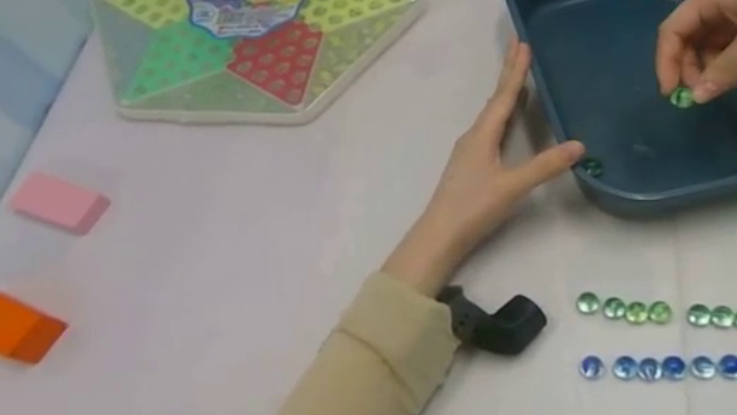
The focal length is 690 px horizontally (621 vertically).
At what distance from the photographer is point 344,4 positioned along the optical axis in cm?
56.7

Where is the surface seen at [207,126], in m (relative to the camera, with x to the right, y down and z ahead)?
(-0.121, -0.070, 0.555)

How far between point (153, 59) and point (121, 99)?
4.3cm

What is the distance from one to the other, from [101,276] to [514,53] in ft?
1.055

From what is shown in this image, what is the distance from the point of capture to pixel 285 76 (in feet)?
1.806

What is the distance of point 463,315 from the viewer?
41.6 centimetres

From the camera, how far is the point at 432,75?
536 mm

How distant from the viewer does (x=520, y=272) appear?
1.475ft

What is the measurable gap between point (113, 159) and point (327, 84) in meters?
0.166

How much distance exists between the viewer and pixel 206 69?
0.570 meters

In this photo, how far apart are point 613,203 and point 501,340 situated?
0.130 m

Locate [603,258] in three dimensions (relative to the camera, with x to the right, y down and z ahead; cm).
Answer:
(15.2, 3.9, 44.2)

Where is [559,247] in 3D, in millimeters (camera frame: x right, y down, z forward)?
(125, 31, 451)

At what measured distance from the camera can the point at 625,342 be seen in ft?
1.365

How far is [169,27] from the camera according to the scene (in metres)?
0.598

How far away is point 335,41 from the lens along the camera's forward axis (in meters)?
0.555

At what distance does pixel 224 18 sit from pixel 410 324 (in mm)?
339
